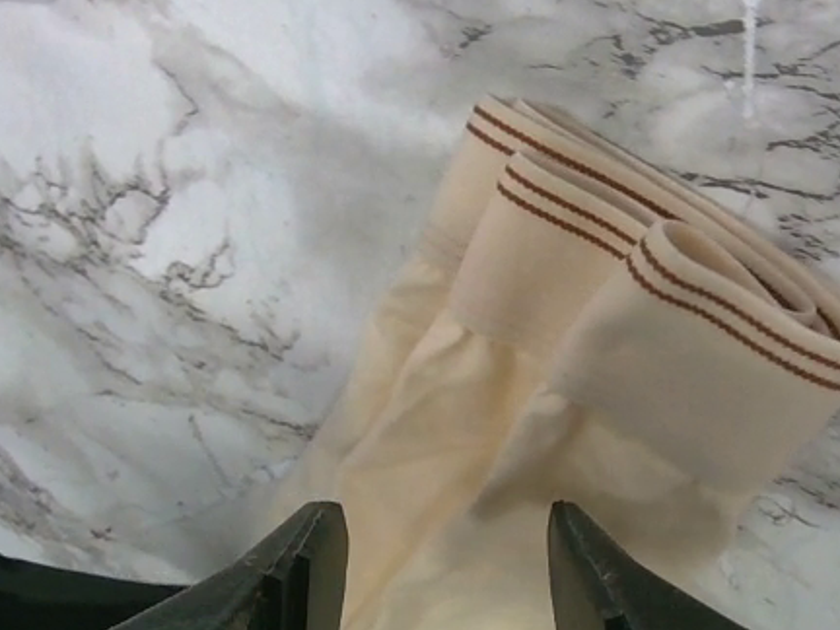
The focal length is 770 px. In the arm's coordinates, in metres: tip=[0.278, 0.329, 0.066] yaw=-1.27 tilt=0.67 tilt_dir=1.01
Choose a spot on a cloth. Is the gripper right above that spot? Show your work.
Cloth: at (619, 356)
Where the gripper would land: (507, 467)
Offset right in the image ~ 0.025 m
Offset up in the image ~ 0.031 m
Image right, in the arm's axes = (cos(yaw), sin(yaw)) = (cos(-1.27), sin(-1.27)) = (0.296, -0.955)
Image up, in the arm's axes = (-sin(yaw), cos(yaw)) = (0.955, 0.296)
Move = offset right * image right + offset up * image up = 0.025 * (0.296, -0.955) + 0.031 * (0.955, 0.296) = (0.037, -0.015) m
New position = tip + move = (0.278, 0.329) + (0.037, -0.015) = (0.315, 0.314) m
Distance to move = sqrt(0.037**2 + (-0.015)**2) = 0.040 m
Lined up (within 0.02 m)? 0.040 >= 0.02, so no
